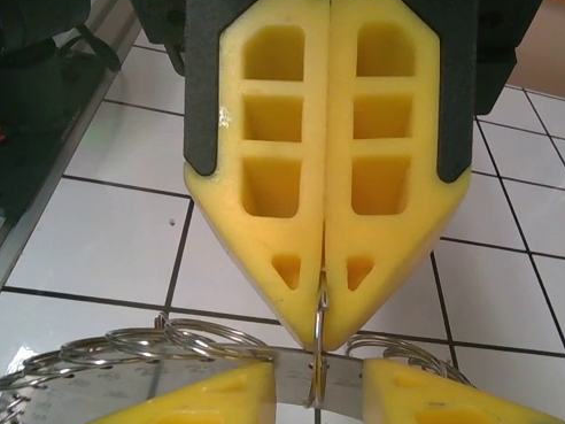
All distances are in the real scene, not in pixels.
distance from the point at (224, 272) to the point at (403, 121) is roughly 25.3 centimeters
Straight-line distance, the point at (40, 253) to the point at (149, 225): 7.1 centimeters.
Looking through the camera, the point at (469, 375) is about 30.4 centimeters away.
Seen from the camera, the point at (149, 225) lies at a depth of 33.6 centimeters.
